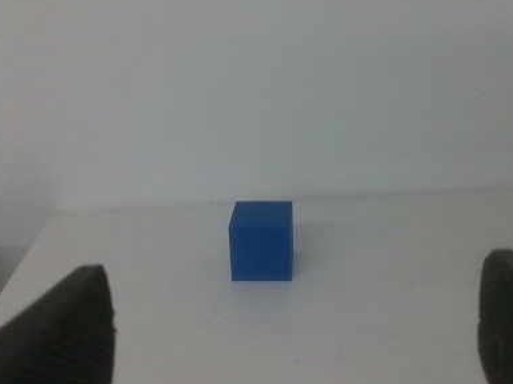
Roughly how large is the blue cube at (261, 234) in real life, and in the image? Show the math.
True size ≈ 6.7 cm
Opposite edges: (261, 202), (261, 280)
Size in the image = 280 - 202 = 78 px
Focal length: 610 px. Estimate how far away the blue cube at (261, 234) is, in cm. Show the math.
Distance = focal length · true size / size in the image = 610 · 6.7 / 78 = 52.4 cm
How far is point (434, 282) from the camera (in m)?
0.51
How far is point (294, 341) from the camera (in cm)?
44.0
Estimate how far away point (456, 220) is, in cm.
61.1
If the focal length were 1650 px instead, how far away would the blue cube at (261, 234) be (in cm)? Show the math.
Distance = focal length · true size / size in the image = 1650 · 6.7 / 78 = 141.7 cm
